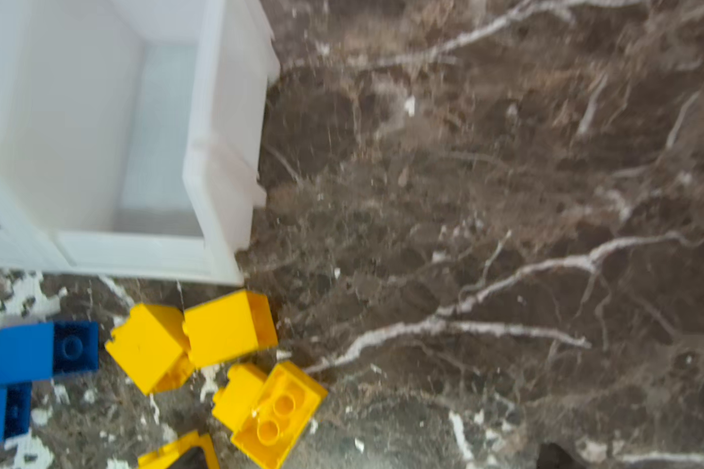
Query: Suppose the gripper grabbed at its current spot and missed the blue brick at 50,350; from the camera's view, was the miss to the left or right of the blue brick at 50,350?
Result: right
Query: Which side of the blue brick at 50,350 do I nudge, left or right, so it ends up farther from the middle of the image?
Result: right
